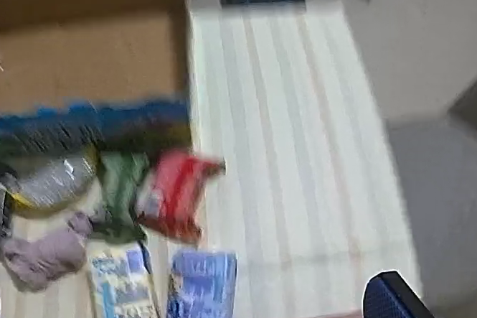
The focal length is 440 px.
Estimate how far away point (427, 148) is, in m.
0.888
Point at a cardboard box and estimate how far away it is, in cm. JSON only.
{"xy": [77, 59], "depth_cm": 69.8}
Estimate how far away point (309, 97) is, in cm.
64.0
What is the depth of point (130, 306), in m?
0.493
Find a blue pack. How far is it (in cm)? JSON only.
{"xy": [201, 289], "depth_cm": 49.4}
